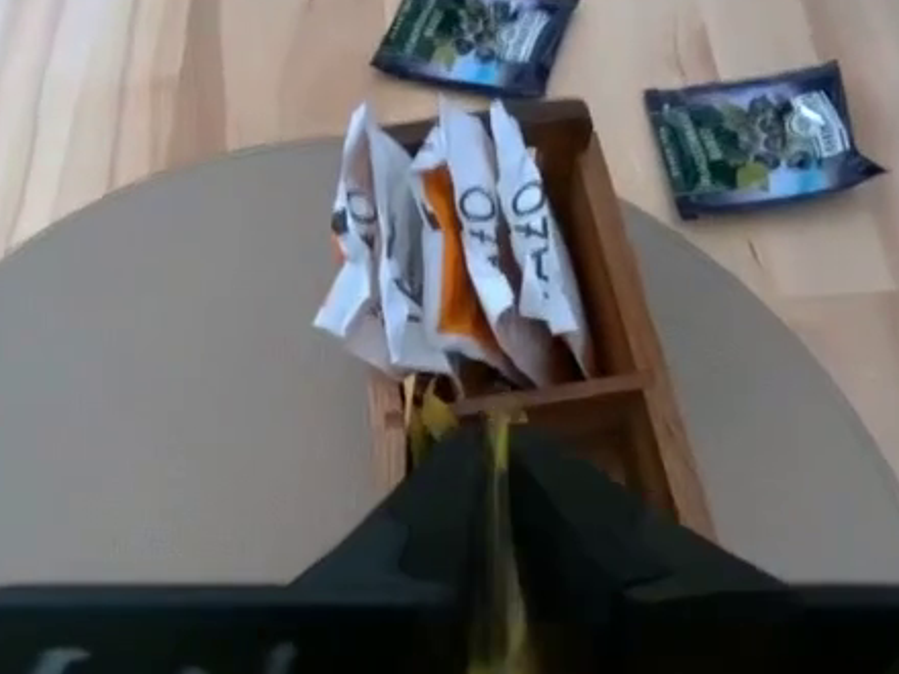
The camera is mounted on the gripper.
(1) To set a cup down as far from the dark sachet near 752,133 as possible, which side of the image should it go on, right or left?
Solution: Left
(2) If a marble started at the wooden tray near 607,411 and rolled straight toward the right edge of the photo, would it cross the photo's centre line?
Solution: No
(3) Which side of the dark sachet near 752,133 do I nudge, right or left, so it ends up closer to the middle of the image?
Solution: Right
